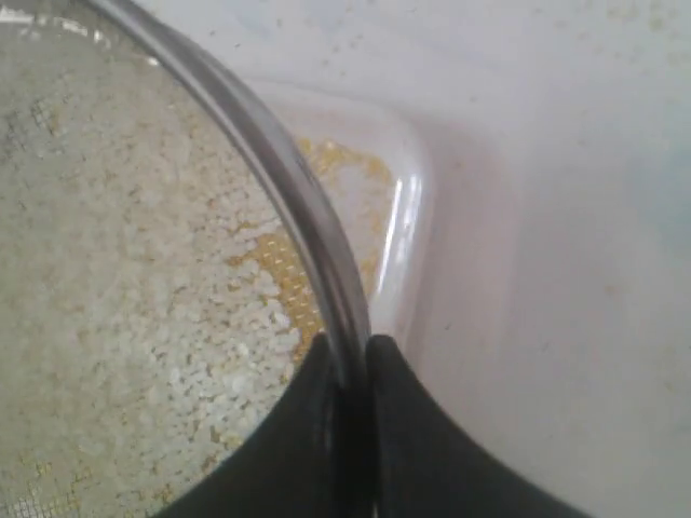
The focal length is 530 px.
camera range to the spot at pixel (595, 187) (centimetres) ... 19
the spot at pixel (678, 200) z-depth (centimetres) ... 19
the spot at pixel (619, 496) z distance from camera (centimetres) ... 20
measured distance the spot at pixel (595, 187) to the spot at pixel (606, 268) (centimetres) ... 3
the spot at pixel (358, 373) camera depth (centimetres) ... 10
